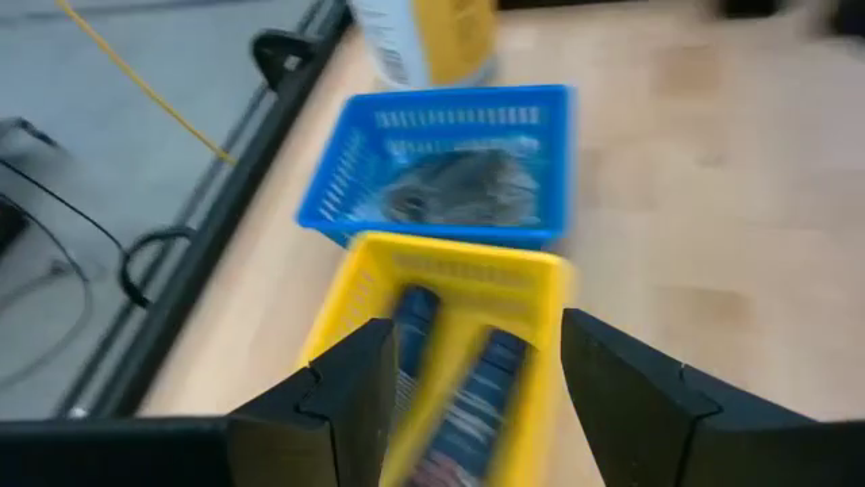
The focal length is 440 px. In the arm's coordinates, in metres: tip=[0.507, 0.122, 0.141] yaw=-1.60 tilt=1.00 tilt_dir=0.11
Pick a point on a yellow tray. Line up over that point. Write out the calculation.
Yellow tray: at (500, 286)
Where the gripper would land: (514, 438)
Gap right in the image ≈ 0.002 m
Gap up in the image ≈ 0.067 m
Image right, in the arm's axes = (cos(yaw), sin(yaw)) = (cos(-1.60), sin(-1.60)) = (-0.029, -1.000)
Image up, in the arm's axes = (-sin(yaw), cos(yaw)) = (1.000, -0.029)
Move = gap right * image right + gap up * image up = 0.002 * (-0.029, -1.000) + 0.067 * (1.000, -0.029) = (0.067, -0.004) m
New position = tip + move = (0.507, 0.122) + (0.067, -0.004) = (0.574, 0.118) m
Length of the move = sqrt(0.067^2 + (-0.004)^2) = 0.067 m
Already lined up (within 0.02 m)? 0.067 >= 0.02, so no
